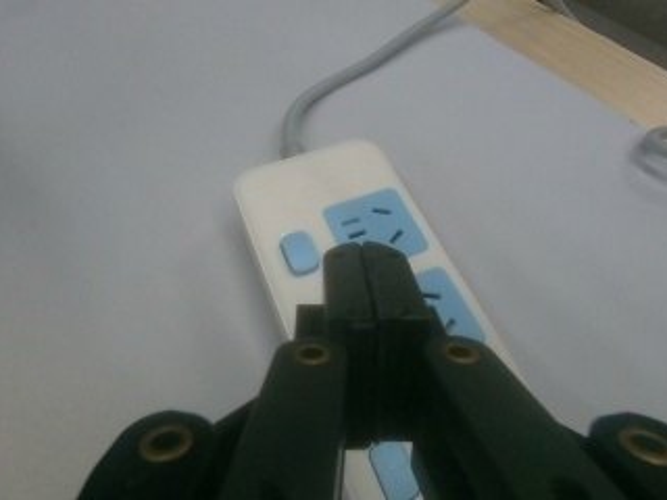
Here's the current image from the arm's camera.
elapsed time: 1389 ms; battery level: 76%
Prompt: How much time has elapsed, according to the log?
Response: 1389 ms

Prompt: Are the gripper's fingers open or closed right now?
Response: The gripper is closed, with its fingertips pressed together.

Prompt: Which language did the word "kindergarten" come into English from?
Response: German

Prompt: Quick check: how far is the surface at (55, 136) from the white power strip near (259, 213)?
Response: 14.2 centimetres

Prompt: Quick check: how far is the surface at (244, 90) from the surface at (332, 342)?
Response: 22.9 centimetres

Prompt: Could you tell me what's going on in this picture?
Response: A dark gripper is positioned over a white power strip with blue sockets and switches, which lies on a pale grey surface with a grey cord running from its end.

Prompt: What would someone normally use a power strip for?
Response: It is used to plug several electrical devices into a single power source.

